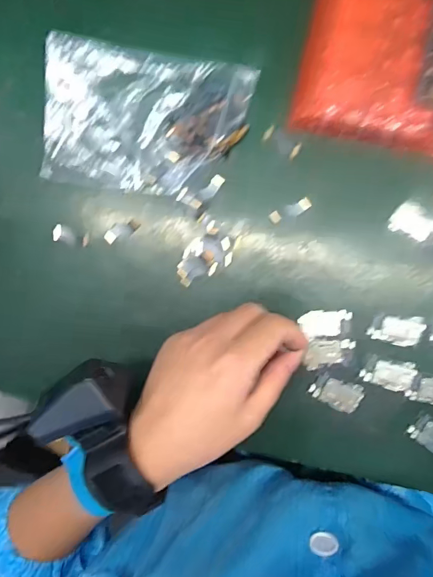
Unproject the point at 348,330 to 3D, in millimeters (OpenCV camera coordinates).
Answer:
(100, 33, 319)

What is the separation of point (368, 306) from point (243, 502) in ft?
0.606

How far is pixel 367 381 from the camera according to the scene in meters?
0.320

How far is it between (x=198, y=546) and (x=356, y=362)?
18.0cm

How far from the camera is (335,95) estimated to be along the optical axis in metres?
0.291

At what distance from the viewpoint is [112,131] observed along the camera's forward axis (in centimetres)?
32.5

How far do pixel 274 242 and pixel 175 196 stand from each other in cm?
8.3

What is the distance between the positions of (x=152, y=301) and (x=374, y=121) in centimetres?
19.8

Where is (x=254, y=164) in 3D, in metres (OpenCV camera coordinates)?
(0.028, -0.091, 0.326)

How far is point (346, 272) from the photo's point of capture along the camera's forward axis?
32.0cm

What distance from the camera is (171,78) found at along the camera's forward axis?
322 mm

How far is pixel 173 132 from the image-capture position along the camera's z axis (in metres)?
0.323

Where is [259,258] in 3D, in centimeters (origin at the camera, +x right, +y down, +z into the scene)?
(3.3, -2.2, 32.7)

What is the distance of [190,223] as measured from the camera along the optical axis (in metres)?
0.328

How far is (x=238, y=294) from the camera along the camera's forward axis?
329 mm

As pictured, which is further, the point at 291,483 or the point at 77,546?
the point at 291,483

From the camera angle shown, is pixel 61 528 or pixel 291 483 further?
pixel 291 483

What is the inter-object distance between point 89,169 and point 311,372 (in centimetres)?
23.0

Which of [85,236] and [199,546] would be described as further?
[85,236]

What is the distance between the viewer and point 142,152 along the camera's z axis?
1.069 feet

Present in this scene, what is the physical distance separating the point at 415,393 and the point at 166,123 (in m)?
0.275
